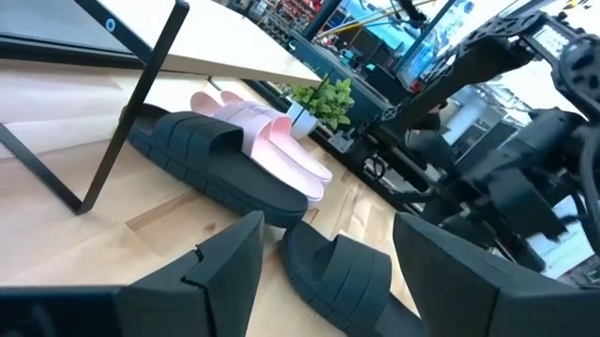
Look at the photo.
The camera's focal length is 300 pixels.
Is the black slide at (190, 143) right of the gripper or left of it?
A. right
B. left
B
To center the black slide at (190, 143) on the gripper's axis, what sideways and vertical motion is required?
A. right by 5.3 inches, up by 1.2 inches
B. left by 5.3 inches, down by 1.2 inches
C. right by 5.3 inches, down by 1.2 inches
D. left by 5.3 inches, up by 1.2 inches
B
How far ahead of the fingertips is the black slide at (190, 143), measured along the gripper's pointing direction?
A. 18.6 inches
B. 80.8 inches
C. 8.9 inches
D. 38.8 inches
C
